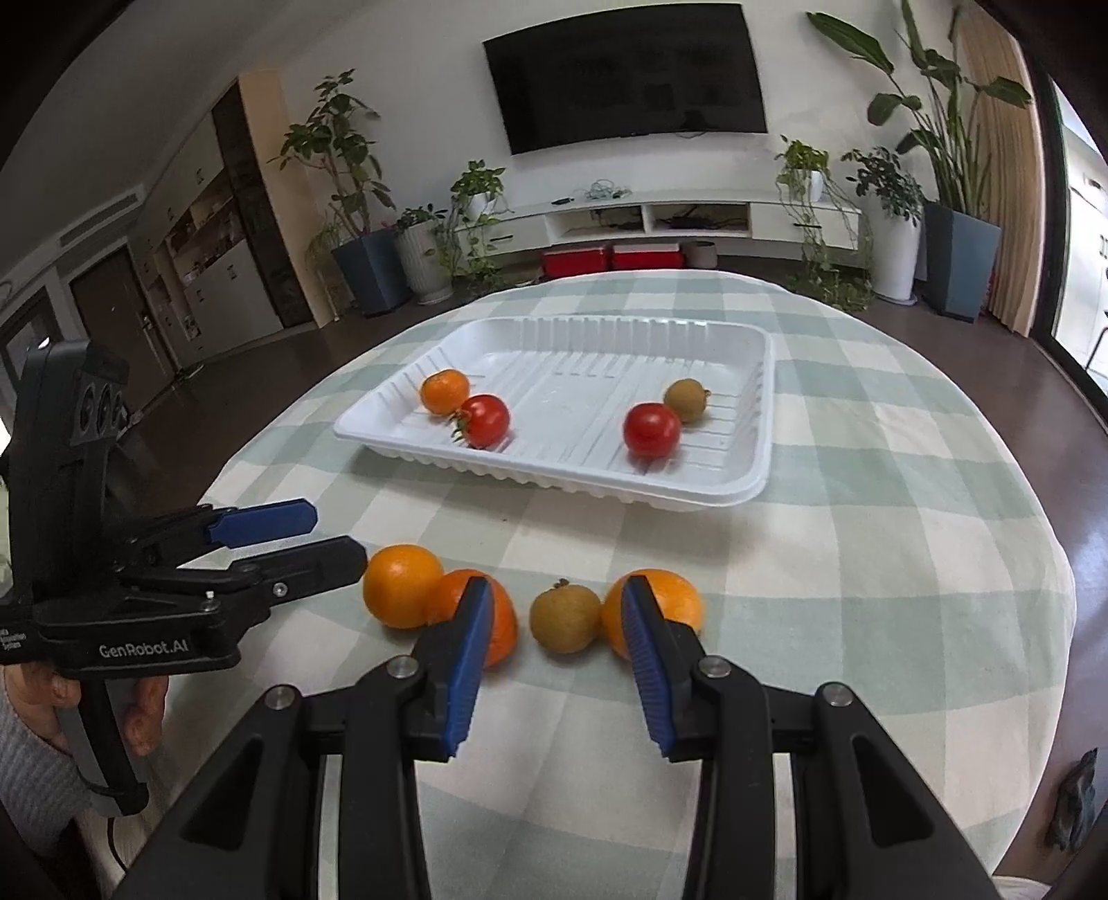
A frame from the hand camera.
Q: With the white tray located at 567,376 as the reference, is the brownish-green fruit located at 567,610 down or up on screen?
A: down
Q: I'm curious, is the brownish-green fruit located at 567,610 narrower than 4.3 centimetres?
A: Yes.
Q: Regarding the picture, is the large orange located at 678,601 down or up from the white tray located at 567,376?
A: down
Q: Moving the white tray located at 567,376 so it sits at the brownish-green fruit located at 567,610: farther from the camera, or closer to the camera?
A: closer
